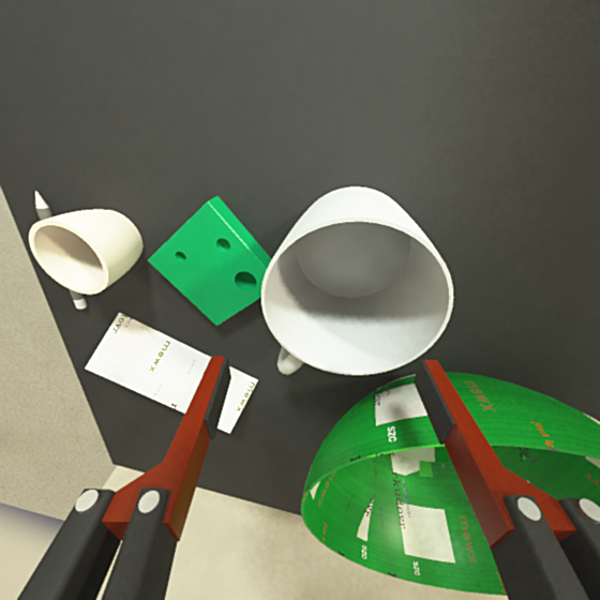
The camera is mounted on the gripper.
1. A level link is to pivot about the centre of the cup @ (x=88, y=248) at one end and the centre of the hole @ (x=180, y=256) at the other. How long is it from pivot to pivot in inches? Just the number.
2.4
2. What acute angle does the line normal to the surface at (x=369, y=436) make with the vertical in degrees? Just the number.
82
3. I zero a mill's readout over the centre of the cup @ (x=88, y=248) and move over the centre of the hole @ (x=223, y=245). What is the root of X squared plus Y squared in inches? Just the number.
3.8
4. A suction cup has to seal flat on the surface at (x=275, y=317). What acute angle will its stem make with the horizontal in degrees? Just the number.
1
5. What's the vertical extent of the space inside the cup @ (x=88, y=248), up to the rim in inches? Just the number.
1.7
